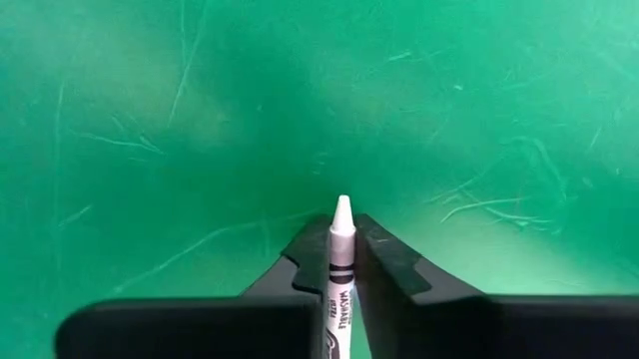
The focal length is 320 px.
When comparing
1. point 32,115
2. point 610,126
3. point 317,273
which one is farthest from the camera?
point 610,126

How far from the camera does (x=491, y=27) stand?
104mm

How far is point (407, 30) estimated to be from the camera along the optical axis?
0.10 m

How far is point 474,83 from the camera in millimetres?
107

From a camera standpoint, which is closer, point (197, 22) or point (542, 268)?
point (197, 22)

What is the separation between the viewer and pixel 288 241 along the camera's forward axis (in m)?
0.11

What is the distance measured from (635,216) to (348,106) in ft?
0.41

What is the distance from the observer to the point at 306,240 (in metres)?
0.08

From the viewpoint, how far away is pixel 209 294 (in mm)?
110

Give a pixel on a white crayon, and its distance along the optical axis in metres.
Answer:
(339, 250), 0.094 metres

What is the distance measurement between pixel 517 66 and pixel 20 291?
17.6 cm

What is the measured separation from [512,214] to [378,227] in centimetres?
6.0

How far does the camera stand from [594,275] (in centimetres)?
13.1

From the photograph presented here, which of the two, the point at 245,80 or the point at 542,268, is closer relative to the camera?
the point at 245,80

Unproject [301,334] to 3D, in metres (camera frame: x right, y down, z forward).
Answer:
(-0.002, 0.017, 0.035)

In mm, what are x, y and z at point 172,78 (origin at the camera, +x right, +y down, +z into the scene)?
(-42, -29, 94)

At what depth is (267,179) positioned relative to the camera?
0.341 feet

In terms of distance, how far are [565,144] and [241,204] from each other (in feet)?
0.38
